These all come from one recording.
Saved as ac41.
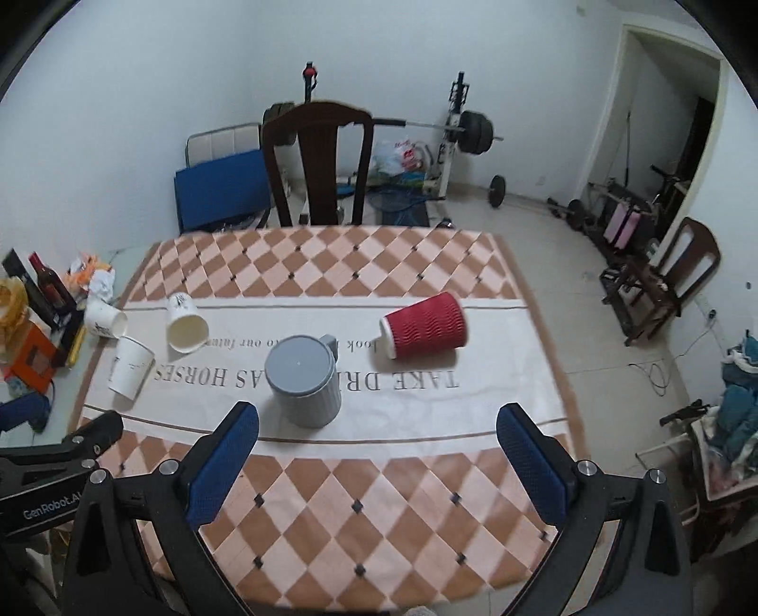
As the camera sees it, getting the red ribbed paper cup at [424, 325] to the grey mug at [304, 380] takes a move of 13.8 cm to the left, 5.5 cm down and 9.4 cm back.
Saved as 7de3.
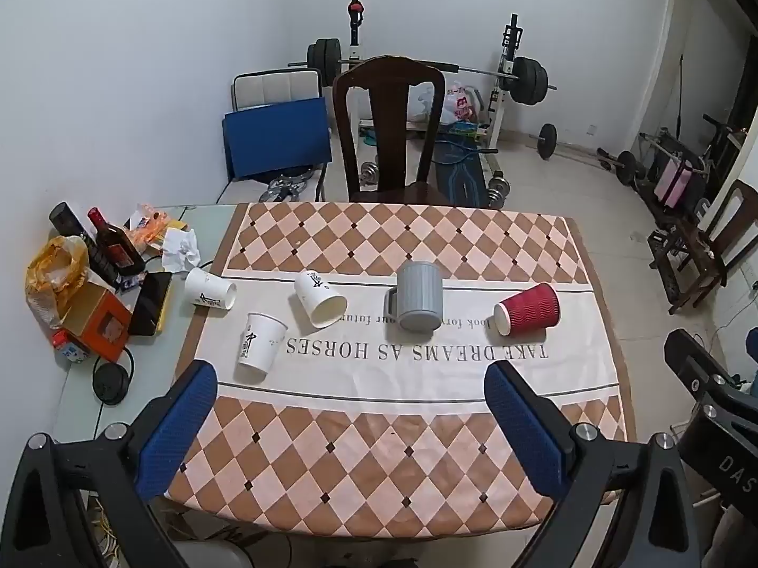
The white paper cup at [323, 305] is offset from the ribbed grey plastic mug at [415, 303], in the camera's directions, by 15.1 cm to the left, 0.7 cm down and 3.5 cm forward.
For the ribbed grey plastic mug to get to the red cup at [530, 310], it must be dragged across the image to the right.
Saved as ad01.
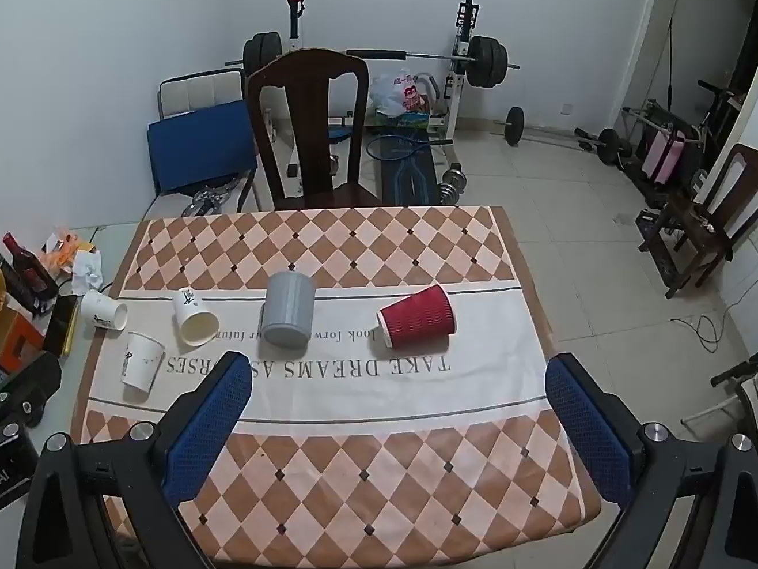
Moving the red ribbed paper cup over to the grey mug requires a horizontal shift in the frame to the left.
